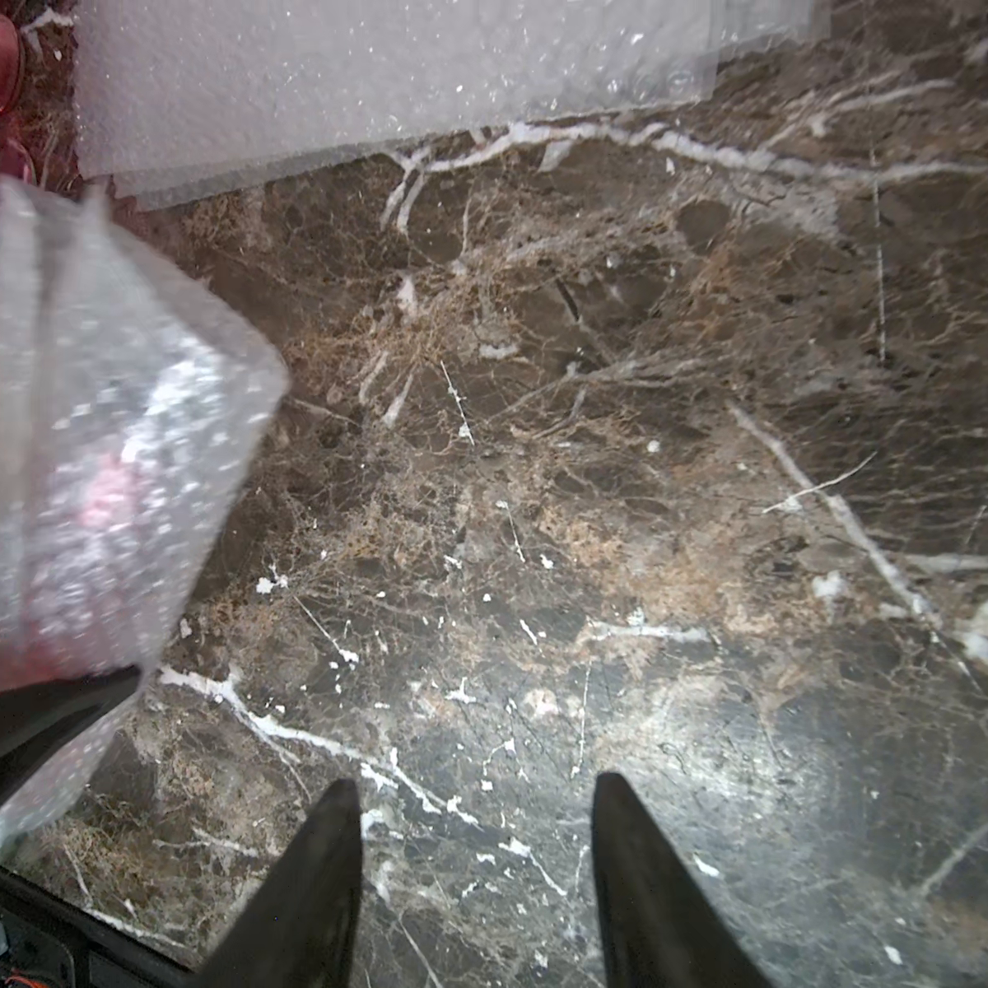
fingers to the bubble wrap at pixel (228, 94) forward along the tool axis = 24.2 cm
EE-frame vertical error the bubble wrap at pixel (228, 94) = 12.7 cm up
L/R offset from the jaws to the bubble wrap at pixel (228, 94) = 11.7 cm to the left
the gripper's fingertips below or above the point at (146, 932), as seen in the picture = above
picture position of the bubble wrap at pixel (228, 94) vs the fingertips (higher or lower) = higher
